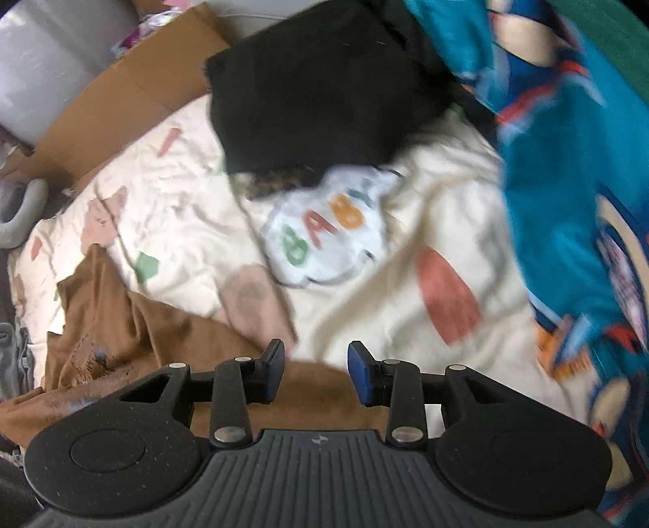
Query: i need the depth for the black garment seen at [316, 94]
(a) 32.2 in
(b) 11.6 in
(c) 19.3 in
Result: b
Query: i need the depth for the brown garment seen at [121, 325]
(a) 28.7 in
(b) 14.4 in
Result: b
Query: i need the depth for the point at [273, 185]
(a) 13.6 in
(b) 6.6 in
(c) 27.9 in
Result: a
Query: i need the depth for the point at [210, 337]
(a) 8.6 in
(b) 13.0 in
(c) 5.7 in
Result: b
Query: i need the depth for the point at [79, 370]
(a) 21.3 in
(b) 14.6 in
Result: b
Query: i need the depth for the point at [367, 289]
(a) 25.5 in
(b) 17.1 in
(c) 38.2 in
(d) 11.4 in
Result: d
